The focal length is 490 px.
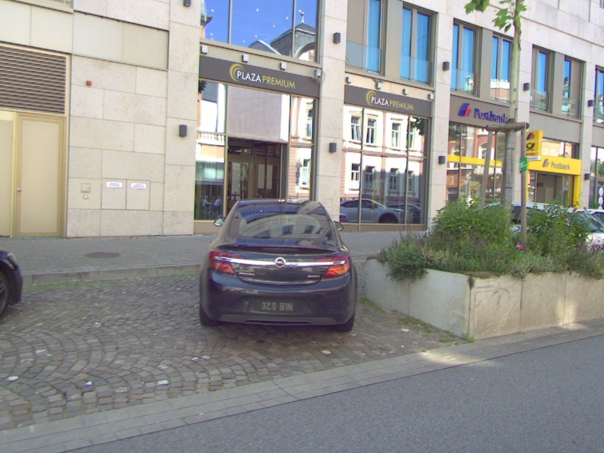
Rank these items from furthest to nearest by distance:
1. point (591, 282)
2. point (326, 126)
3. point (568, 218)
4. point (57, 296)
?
point (326, 126) → point (568, 218) → point (591, 282) → point (57, 296)

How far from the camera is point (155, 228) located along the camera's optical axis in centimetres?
1276

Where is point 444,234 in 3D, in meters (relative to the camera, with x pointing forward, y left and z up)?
(6.84, -1.94, -0.10)

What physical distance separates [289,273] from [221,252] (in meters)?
0.73

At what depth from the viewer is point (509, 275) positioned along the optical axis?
21.0 ft

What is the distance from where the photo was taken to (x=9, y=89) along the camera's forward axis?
10835 mm

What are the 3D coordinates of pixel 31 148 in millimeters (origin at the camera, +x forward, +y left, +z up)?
(11183, 6267, 1729)

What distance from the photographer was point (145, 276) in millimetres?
8263

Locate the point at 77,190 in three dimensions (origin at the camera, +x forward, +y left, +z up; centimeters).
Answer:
(1165, 541, 84)

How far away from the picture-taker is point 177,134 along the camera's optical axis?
42.2 ft

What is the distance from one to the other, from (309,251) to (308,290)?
38 centimetres

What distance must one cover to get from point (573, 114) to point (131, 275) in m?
22.5

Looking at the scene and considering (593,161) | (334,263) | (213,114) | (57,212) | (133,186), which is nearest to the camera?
(334,263)

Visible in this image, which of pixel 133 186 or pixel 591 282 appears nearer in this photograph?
pixel 591 282

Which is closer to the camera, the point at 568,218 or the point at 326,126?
the point at 568,218

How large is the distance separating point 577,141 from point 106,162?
835 inches

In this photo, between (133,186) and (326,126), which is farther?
(326,126)

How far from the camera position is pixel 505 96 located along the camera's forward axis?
7648 millimetres

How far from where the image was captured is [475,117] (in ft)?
63.9

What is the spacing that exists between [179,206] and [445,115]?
10734 mm

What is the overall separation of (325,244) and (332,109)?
435 inches

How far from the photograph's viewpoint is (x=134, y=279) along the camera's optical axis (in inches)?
315

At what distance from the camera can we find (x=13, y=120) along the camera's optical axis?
10926mm
